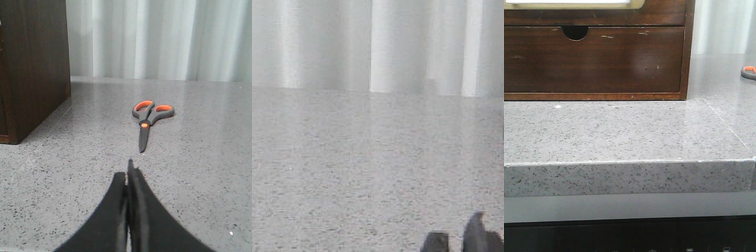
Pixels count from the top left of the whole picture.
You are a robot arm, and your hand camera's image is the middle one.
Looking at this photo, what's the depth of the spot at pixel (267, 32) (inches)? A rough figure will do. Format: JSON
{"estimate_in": 31}
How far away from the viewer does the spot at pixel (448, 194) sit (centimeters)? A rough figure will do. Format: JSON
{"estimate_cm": 43}
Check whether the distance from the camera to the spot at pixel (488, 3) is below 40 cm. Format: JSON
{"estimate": false}
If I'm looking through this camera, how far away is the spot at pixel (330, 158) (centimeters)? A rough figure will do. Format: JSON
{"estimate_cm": 52}
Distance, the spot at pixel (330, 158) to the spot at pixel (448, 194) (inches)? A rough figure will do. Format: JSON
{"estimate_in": 5}
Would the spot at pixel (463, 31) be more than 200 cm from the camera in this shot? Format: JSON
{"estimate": false}
